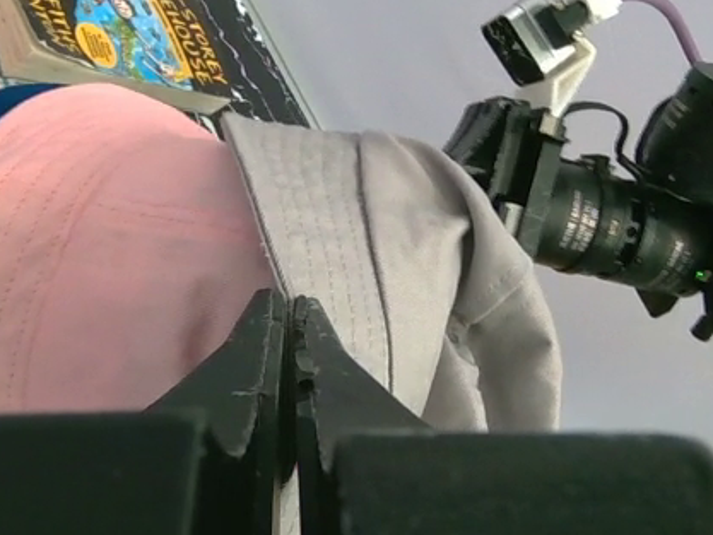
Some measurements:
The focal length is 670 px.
The surface at (x=494, y=373) and the surface at (x=412, y=129) are 552 mm apart.
Measured from the camera, the surface at (x=561, y=16) is 335 mm away.
Of the surface at (x=595, y=142) and the surface at (x=539, y=60), the camera is closer to the surface at (x=539, y=60).
The estimated depth of the surface at (x=412, y=129) from the camera is 754 mm.
For the surface at (x=494, y=373) versus the surface at (x=11, y=351), the deeper object is the surface at (x=494, y=373).
The image puts the surface at (x=672, y=269) at a depth of 358 mm.
The surface at (x=595, y=142) and the surface at (x=561, y=16) sit about 380 mm from each other.
